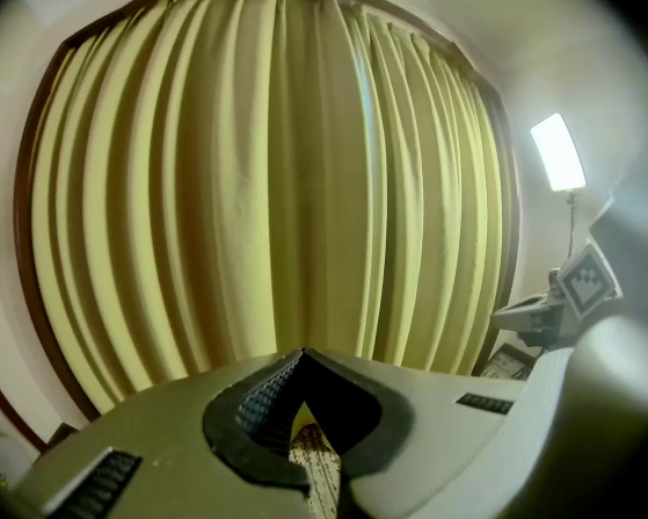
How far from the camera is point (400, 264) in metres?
0.661

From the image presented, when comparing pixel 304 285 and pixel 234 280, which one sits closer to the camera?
pixel 234 280

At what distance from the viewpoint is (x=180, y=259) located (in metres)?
0.386

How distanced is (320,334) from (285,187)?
20.48 inches

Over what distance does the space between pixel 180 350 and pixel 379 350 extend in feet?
2.628

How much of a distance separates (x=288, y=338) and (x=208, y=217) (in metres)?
0.480

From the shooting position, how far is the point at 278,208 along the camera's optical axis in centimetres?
50.7

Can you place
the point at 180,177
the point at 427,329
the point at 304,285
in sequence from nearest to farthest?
the point at 180,177
the point at 304,285
the point at 427,329

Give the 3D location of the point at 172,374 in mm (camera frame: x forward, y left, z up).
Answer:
(390, 491, -387)

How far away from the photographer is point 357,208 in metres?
0.489

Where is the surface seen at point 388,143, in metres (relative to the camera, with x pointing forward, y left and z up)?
(0.583, -0.254, 0.435)

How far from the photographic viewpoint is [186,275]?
1.314 ft

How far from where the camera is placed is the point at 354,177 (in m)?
0.476

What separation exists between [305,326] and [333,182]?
501 mm

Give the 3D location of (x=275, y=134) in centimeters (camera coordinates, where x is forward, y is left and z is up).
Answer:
(45.7, 14.0, 38.6)

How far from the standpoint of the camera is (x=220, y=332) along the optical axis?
17.78 inches

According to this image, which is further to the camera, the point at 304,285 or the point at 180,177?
the point at 304,285

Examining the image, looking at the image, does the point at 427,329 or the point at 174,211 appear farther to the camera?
the point at 427,329

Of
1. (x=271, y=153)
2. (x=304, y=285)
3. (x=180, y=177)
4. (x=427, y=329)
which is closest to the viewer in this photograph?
(x=180, y=177)

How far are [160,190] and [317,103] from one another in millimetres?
539

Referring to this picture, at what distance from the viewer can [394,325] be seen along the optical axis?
27.75 inches

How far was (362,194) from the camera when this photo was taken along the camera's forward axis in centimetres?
47.8

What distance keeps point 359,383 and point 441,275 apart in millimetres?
883
